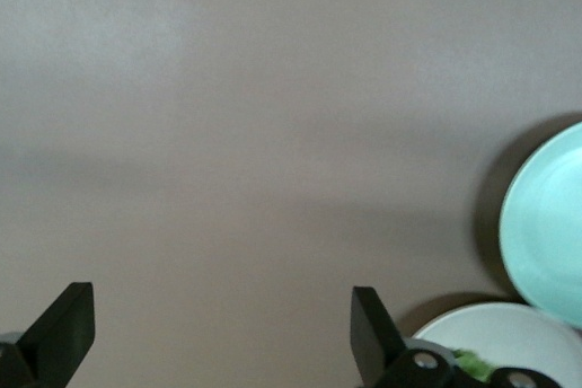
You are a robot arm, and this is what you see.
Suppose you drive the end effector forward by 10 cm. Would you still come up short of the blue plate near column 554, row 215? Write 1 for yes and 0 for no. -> 1
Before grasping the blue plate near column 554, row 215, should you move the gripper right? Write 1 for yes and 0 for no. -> 1
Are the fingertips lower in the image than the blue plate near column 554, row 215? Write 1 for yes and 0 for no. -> 1
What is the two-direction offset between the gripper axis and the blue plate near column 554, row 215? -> right 29.1 cm / down 2.7 cm
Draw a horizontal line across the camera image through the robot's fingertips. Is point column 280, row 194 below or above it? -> above
